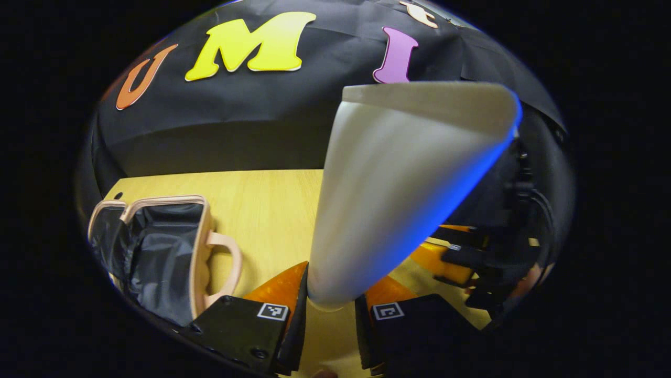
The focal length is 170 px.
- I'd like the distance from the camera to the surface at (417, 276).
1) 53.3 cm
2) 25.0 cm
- 2)
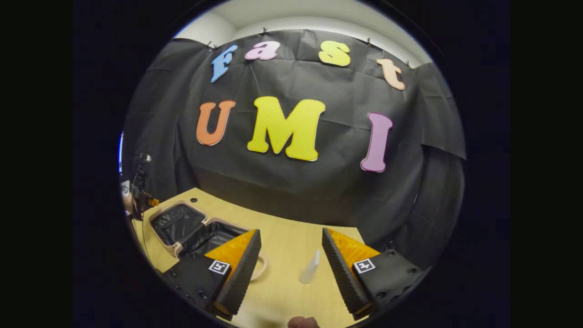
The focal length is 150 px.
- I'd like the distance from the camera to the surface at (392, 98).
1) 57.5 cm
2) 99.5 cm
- 1)
